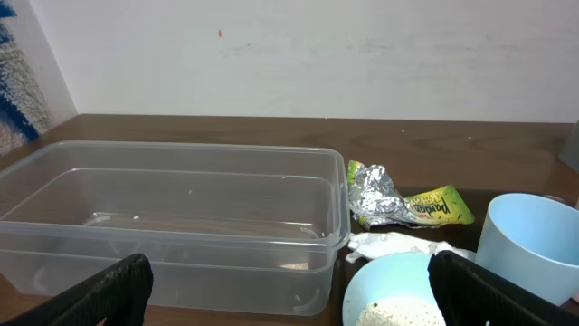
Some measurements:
Prompt: From the wrist camera's view, if the gripper slides right, is it moving toward or away from the snack wrapper near (432,208)?
Response: toward

Prompt: Should a rope on the bowl near (393,276) be pulled rightwards to centre it in the frame?
Response: no

Prompt: If the bowl near (393,276) were pushed to the right in the image, would it end up nearer the photo's centre?
Response: no

